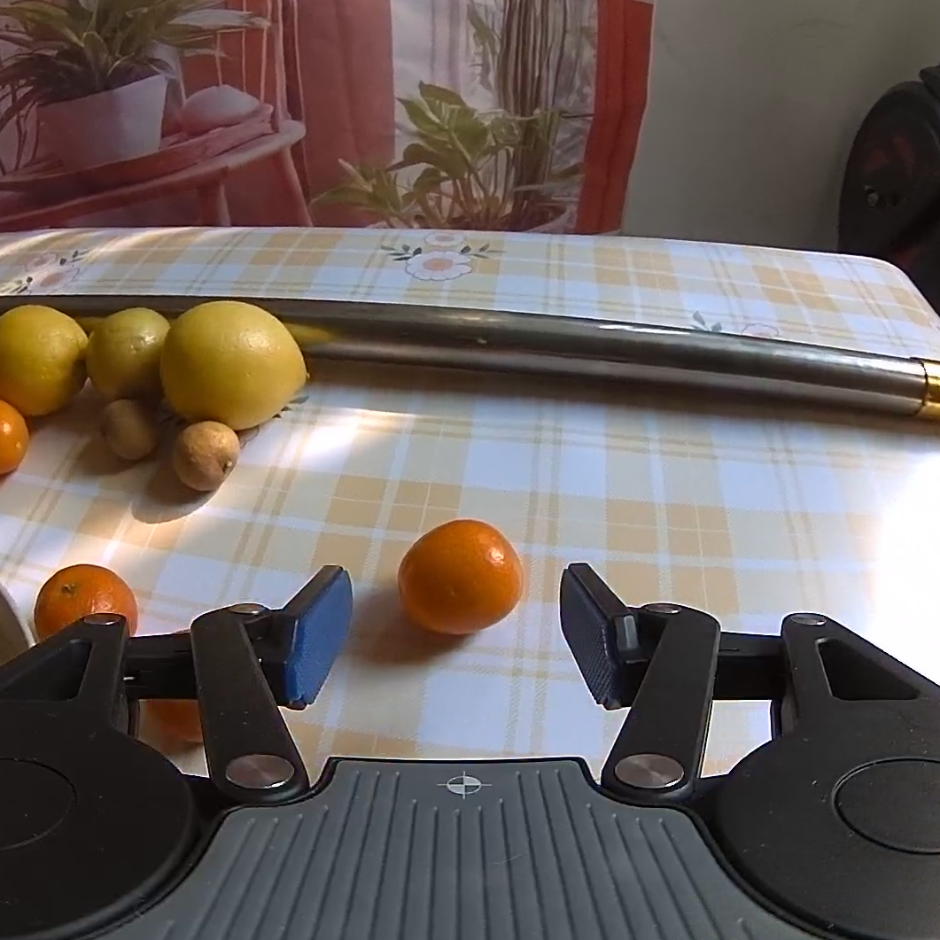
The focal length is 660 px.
If you moved each item into the custom-cut foam slot meant for the other, which would drop in easily, the brown fruit at pixel column 208, row 448 or the yellow-green round fruit at pixel column 232, row 365? Answer: the brown fruit
If this photo were mirrored left-to-right, would the orange at pixel column 459, row 580 appear on the left or right of the yellow-green round fruit at pixel column 232, row 365? Answer: left
Suppose a light puff of air blows the orange at pixel column 459, row 580 slightly toward the camera's right. Do the orange at pixel column 459, row 580 and the yellow-green round fruit at pixel column 232, row 365 end up further apart or closer together? Answer: further apart
If y counts upward from the bottom of the image, does max(y of the yellow-green round fruit at pixel column 232, row 365, y of the orange at pixel column 459, row 580) equal the y of the yellow-green round fruit at pixel column 232, row 365? Answer: yes
